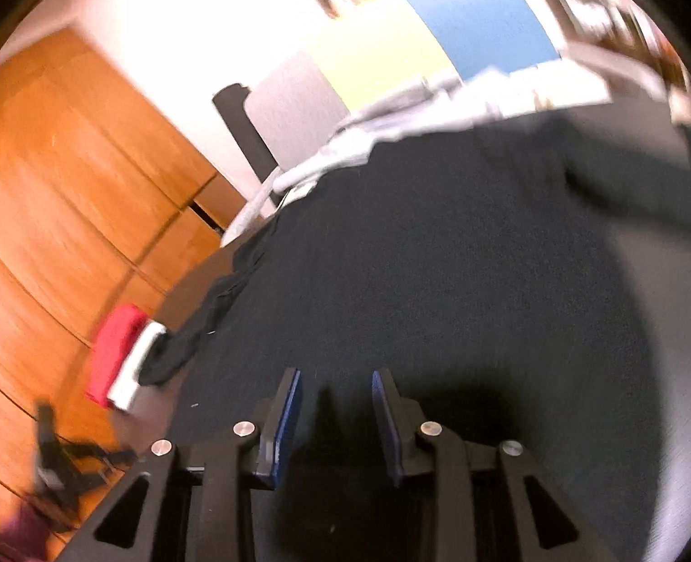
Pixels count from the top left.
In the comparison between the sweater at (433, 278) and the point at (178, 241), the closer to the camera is the sweater at (433, 278).
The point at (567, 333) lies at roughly 0.101 m from the camera.
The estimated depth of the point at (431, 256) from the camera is 0.191 m.
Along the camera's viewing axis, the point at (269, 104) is 0.876 m out.
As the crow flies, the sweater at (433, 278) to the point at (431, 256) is 0.022 m.
